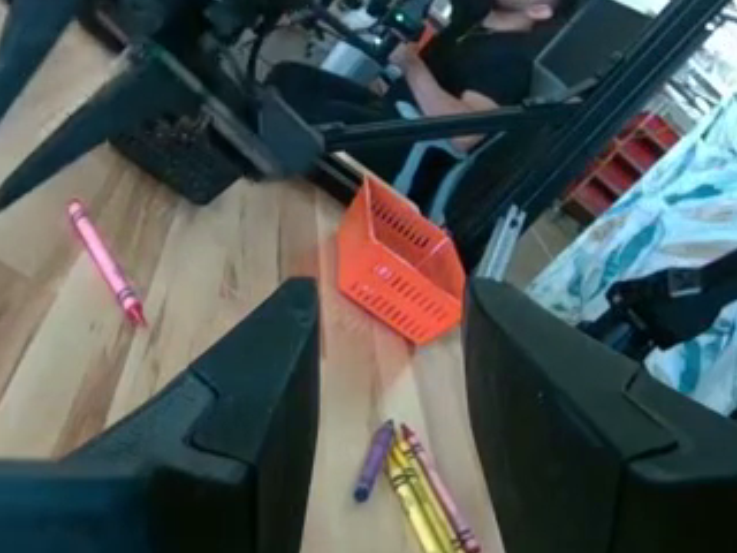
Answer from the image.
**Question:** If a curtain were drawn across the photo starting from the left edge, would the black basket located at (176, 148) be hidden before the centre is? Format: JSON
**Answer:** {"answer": "yes"}

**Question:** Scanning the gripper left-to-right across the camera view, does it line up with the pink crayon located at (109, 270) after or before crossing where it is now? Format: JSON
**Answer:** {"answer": "before"}

